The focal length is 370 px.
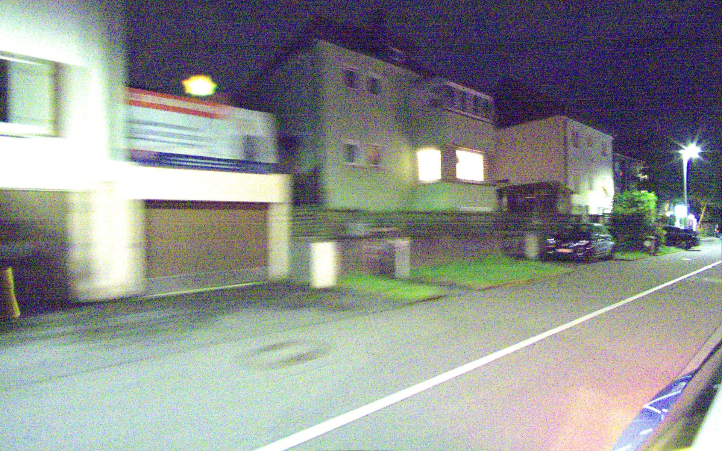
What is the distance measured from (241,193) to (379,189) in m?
6.68

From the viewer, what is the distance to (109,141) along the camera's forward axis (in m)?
7.71

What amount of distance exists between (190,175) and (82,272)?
2.86 meters

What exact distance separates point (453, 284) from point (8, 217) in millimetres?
8989

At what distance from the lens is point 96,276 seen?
7396 millimetres

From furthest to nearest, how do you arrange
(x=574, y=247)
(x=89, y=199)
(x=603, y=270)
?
1. (x=574, y=247)
2. (x=603, y=270)
3. (x=89, y=199)

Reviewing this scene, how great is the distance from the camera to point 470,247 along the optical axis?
484 inches

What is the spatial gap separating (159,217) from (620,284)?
1100cm

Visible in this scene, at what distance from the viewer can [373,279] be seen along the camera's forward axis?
8.58 m

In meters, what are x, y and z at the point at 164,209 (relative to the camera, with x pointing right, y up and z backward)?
(-4.37, 0.26, -8.51)

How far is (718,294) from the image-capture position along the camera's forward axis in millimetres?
7735

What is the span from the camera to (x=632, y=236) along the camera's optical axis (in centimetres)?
2012

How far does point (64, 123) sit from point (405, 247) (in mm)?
8085

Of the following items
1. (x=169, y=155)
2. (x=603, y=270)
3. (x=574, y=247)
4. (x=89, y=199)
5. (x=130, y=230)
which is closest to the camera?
(x=89, y=199)

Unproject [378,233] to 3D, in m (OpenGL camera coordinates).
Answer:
(0.57, -0.30, -9.77)

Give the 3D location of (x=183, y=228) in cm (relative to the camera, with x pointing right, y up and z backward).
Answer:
(-406, -16, -879)

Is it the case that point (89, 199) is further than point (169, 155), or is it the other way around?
point (169, 155)

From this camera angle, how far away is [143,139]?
8.17 m

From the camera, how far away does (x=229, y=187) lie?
30.5 ft

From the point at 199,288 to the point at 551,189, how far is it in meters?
17.8

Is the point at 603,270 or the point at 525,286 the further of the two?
the point at 603,270

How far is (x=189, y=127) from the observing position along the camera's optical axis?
29.1ft
